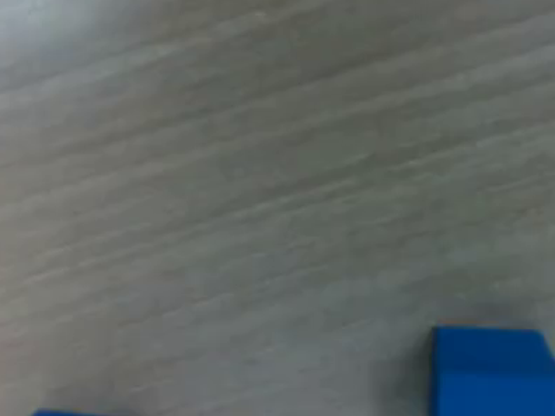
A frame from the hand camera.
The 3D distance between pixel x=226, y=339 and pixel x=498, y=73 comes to 89 millimetres.
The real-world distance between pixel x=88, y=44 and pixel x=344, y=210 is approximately 68 millimetres.
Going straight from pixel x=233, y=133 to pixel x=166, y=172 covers 18 millimetres.
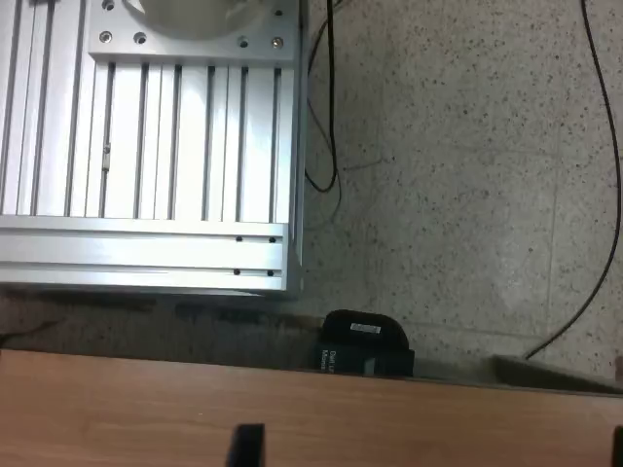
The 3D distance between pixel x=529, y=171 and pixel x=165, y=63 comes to 993 millimetres.
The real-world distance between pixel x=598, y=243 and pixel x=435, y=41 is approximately 590 millimetres.
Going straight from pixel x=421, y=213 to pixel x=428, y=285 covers 162 millimetres.
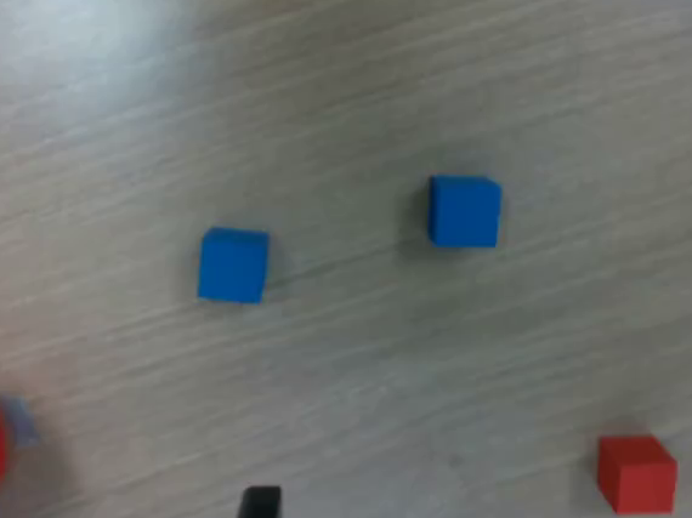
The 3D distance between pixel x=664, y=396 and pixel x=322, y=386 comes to 159 millimetres.
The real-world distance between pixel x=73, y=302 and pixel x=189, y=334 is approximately 52 millimetres.
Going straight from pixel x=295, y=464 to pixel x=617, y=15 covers 242 millimetres.
